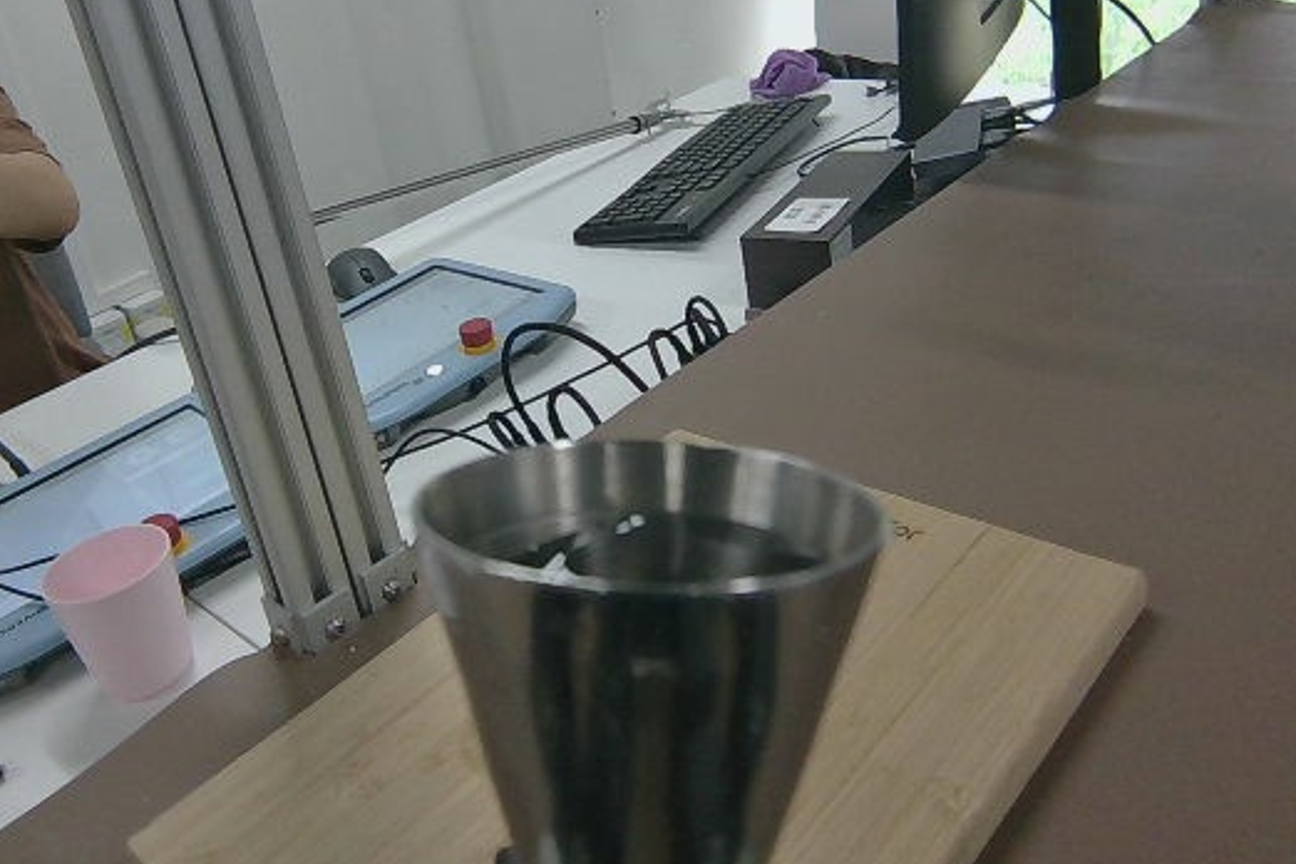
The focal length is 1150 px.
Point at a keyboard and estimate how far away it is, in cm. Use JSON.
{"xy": [716, 167], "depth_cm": 131.1}
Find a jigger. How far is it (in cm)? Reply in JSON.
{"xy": [649, 602], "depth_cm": 9.3}
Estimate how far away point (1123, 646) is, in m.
0.444
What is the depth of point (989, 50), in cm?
109.5
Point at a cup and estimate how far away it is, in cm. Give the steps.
Pixel: (115, 594)
Endpoints: (91, 537), (166, 685)
Apparent size = sqrt((166 - 91)^2 + (685 - 537)^2) = 166 px
True size: about 10.1 cm
Distance = focal length * true size / apparent size = 1150 * 10.1 / 166 = 70.0 cm
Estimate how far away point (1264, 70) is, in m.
1.042
